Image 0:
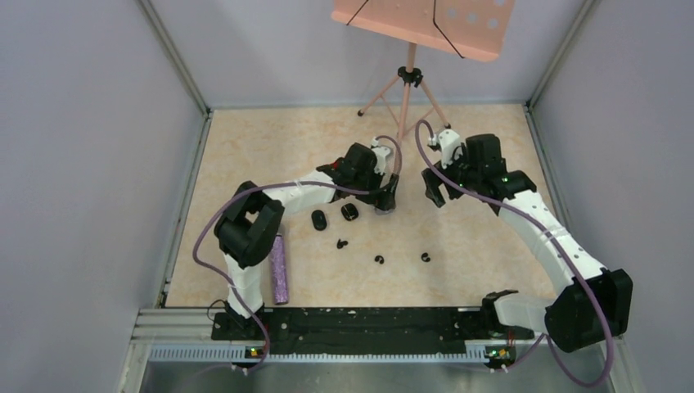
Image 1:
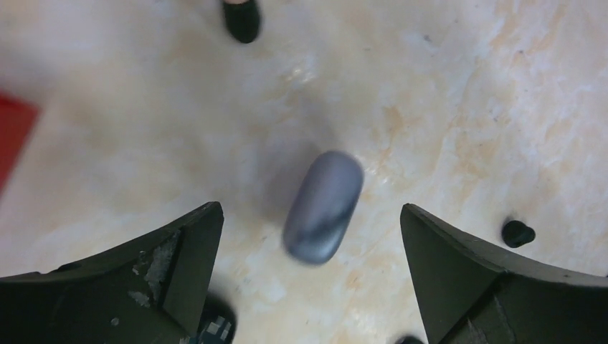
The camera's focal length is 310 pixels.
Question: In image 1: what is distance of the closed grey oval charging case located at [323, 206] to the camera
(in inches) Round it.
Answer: Approximately 6 inches

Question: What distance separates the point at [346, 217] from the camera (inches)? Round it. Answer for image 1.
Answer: Approximately 6 inches

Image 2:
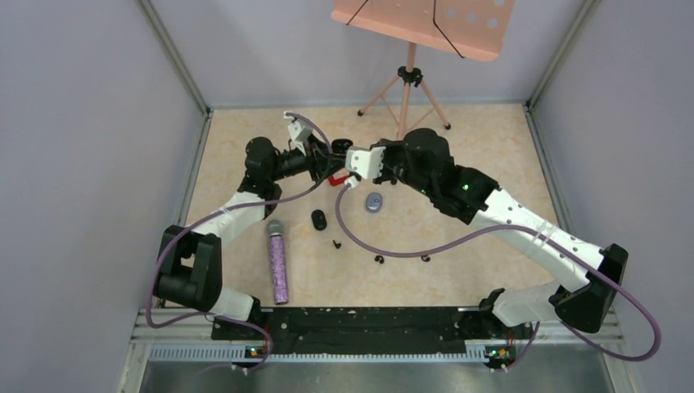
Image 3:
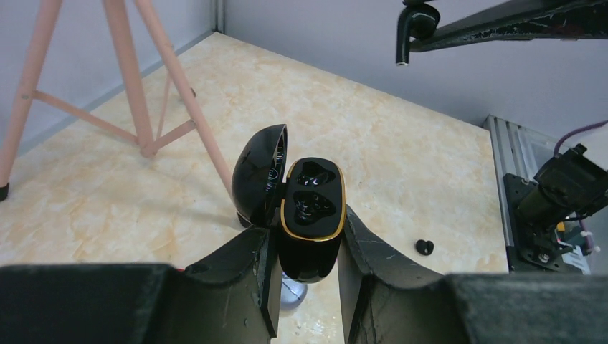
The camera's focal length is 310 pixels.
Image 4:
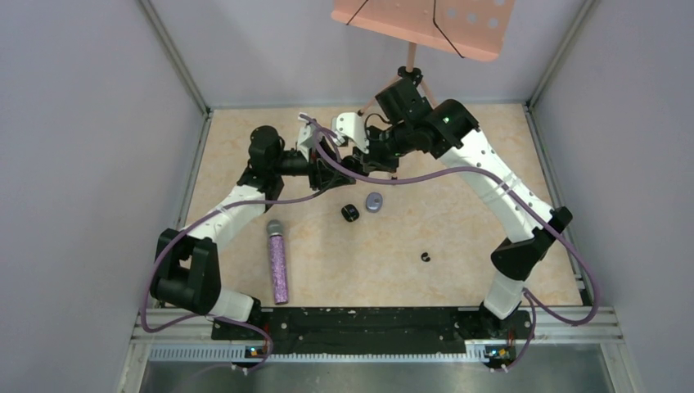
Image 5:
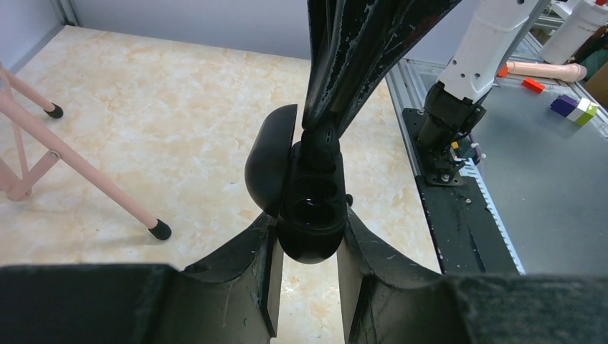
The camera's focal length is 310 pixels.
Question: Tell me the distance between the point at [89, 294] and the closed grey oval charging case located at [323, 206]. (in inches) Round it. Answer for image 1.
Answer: Approximately 4 inches

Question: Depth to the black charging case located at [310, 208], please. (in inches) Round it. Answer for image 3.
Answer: Approximately 4 inches

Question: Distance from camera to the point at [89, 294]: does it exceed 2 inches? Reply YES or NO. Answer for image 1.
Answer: YES

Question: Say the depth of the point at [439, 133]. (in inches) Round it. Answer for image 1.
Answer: Approximately 9 inches

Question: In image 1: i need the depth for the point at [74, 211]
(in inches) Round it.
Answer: Approximately 6 inches

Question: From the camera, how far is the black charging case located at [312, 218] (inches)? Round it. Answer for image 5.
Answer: Approximately 4 inches

